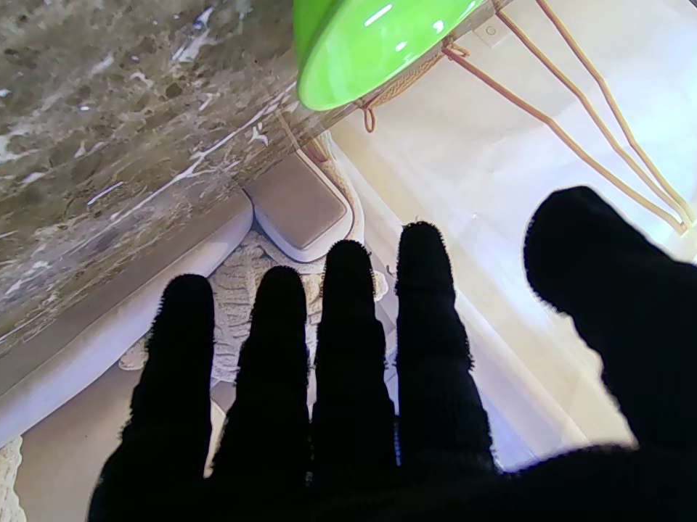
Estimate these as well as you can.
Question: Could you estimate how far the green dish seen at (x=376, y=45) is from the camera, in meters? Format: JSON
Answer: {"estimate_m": 0.210}

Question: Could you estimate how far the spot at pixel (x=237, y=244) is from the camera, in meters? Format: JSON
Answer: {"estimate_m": 0.478}

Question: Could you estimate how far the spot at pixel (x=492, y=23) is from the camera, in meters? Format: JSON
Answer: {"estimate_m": 0.593}

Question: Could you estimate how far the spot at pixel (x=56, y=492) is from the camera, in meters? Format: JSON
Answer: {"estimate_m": 0.440}

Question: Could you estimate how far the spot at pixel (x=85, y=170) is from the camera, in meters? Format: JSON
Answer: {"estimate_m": 0.212}

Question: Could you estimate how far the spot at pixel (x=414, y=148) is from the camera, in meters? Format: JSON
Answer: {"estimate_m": 0.514}

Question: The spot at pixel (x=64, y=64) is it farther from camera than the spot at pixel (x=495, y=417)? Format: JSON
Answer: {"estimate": false}

